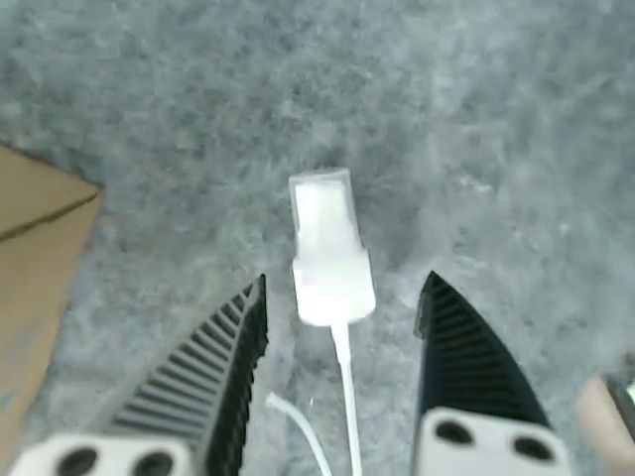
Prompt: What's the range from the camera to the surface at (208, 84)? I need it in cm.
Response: ~12.6 cm.

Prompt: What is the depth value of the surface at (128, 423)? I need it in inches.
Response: ~3.2 in.

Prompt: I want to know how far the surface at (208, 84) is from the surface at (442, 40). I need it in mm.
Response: ~65 mm.

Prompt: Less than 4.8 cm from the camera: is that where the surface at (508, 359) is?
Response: No.

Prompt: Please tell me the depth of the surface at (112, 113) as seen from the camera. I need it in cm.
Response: ~13.0 cm.

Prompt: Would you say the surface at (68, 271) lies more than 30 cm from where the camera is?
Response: No.

